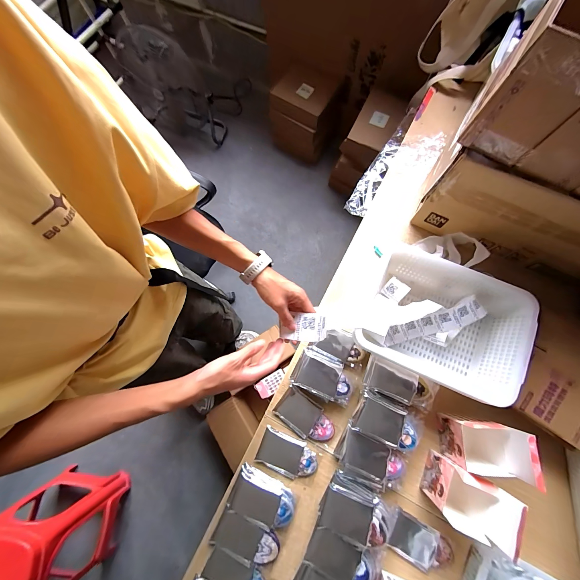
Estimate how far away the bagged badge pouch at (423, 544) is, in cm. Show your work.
Edges: (392, 526), (449, 563)
Physical span ≈ 15.6 cm
Span in pixels = √((449 - 392)² + (563 - 526)²) = 68 px
Focal length ≈ 260 px
Depth = focal length · physical span / span in pixels = 260 · 15.6 / 68 = 59.6 cm
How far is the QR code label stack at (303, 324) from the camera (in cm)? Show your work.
Edges: (279, 327), (325, 327)
Physical span ≈ 8.4 cm
Span in pixels = 325 - 279 = 46 px
Depth = focal length · physical span / span in pixels = 260 · 8.4 / 46 = 47.5 cm
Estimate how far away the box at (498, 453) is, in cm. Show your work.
Edges: (438, 416), (545, 492)
Physical span ≈ 28.5 cm
Span in pixels = √((545 - 438)² + (492 - 416)²) = 131 px
Depth = focal length · physical span / span in pixels = 260 · 28.5 / 131 = 56.6 cm
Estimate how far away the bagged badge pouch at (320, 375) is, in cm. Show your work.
Edges: (297, 363), (350, 391)
Physical span ≈ 15.8 cm
Span in pixels = √((350 - 297)² + (391 - 363)²) = 60 px
Depth = focal length · physical span / span in pixels = 260 · 15.8 / 60 = 68.5 cm
